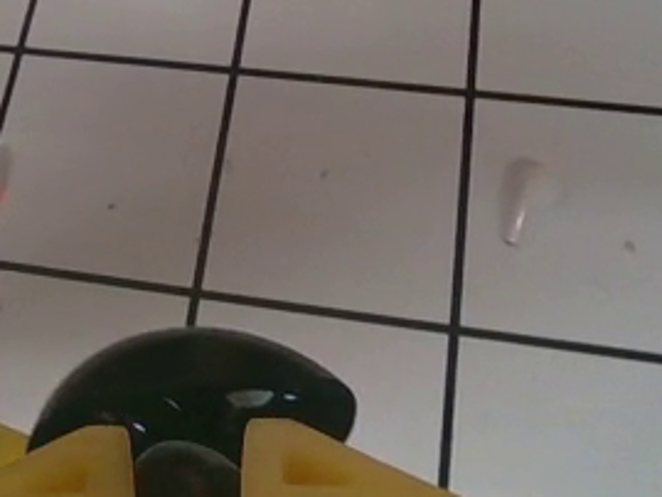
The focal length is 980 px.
Which is nearer in depth, point (257, 385) or point (419, 188)?
A) point (257, 385)
B) point (419, 188)
=> A)
Let me know the depth of point (134, 84).
A) 216 mm
B) 416 mm
=> B)
How far off is point (434, 215) from whoever took this picture?
A) 182 mm
B) 399 mm
=> B)
How far away from the viewer does point (653, 126) sit?
A) 411 mm
B) 218 mm
C) 116 mm
D) 61 mm
=> A)
How far does point (77, 279) lie from the point of view of this shot?
A) 827 mm
B) 1751 mm
C) 390 mm
=> C)
Tell me the distance from the viewpoint to point (350, 109).
A) 413 mm
B) 221 mm
=> A)
